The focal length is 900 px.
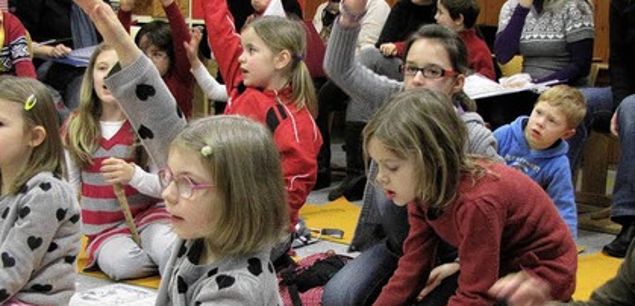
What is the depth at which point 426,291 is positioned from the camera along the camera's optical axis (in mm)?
2466

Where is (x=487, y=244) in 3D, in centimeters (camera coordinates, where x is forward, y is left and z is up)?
(206, -39, -21)

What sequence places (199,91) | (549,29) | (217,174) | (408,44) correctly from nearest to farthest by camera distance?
(217,174) → (408,44) → (549,29) → (199,91)

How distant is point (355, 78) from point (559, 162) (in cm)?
79

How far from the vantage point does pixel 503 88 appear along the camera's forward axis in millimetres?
4083

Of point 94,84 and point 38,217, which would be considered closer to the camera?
point 38,217

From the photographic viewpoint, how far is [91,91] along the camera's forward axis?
10.6 feet

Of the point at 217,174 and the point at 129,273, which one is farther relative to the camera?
the point at 129,273

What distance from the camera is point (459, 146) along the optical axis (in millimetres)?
2121

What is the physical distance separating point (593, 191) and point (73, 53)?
2.73 metres

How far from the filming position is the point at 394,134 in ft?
6.60

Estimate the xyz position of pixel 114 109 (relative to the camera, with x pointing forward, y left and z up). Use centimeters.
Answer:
(329, 73, 16)

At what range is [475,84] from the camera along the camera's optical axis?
160 inches

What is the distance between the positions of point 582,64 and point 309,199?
4.92 ft

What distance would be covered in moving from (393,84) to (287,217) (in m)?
1.59

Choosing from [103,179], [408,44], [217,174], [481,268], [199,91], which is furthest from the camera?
[199,91]

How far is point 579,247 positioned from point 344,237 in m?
0.98

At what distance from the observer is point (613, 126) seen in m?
3.86

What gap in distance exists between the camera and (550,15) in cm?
424

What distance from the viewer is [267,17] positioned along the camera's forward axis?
3.20 m

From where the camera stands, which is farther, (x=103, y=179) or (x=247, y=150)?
(x=103, y=179)

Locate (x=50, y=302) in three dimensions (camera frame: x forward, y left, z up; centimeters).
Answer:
(224, 66, -37)

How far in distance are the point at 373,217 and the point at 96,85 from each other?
1093mm
